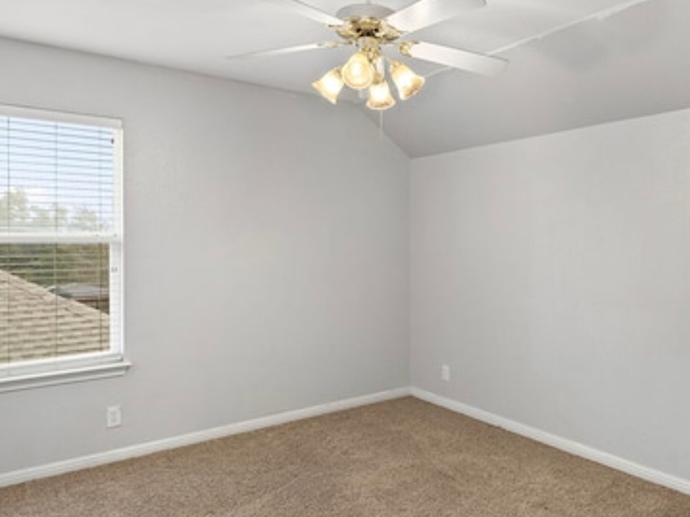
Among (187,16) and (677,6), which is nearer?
(677,6)

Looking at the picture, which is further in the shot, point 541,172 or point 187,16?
point 541,172

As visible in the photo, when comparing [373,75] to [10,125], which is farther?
[10,125]

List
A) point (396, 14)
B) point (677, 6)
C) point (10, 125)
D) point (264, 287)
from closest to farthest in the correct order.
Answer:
1. point (396, 14)
2. point (677, 6)
3. point (10, 125)
4. point (264, 287)

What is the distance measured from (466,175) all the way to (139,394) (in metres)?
2.60

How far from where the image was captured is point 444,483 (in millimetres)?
3238

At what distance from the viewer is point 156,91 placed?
12.5ft

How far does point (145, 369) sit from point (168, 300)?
43 cm

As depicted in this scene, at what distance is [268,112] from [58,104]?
4.07 feet

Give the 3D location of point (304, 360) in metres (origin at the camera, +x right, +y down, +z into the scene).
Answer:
(-0.27, 0.73, 4.45)

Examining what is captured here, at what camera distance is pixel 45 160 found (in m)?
3.55

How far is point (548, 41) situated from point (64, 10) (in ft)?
7.54

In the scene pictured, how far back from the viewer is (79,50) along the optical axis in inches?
141

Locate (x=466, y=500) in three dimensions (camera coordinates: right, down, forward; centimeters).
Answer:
(62, 123, 302)

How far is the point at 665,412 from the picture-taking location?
9.98ft

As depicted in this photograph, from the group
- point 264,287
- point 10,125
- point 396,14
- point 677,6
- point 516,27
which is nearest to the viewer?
point 396,14

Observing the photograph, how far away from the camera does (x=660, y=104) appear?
297 centimetres

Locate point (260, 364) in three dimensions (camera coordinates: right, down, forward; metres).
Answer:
(-0.55, 0.72, 4.26)

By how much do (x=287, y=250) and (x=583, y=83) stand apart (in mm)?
2272

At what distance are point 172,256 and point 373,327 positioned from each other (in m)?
1.66

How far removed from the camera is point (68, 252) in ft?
12.0

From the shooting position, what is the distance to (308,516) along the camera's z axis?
295 cm

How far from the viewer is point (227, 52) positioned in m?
3.46
